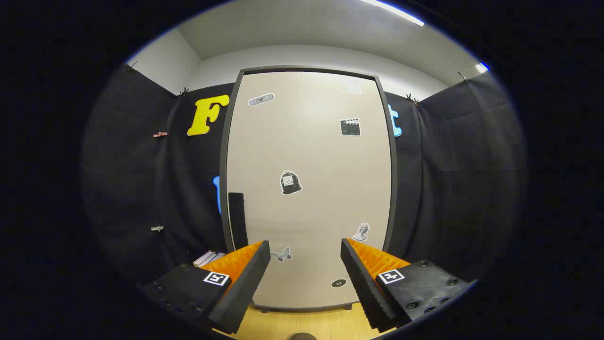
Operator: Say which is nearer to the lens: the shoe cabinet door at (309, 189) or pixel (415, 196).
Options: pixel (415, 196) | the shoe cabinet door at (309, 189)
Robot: the shoe cabinet door at (309, 189)
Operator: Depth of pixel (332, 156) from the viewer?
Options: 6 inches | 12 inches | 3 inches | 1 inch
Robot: 12 inches
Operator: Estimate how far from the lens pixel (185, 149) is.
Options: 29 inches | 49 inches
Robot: 29 inches
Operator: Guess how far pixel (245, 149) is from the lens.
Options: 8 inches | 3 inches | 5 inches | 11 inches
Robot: 11 inches
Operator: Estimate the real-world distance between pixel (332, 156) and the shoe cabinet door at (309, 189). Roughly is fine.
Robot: 3 inches
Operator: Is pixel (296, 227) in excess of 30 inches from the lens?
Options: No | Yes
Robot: No
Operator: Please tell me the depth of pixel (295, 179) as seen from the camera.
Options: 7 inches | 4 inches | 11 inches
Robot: 11 inches
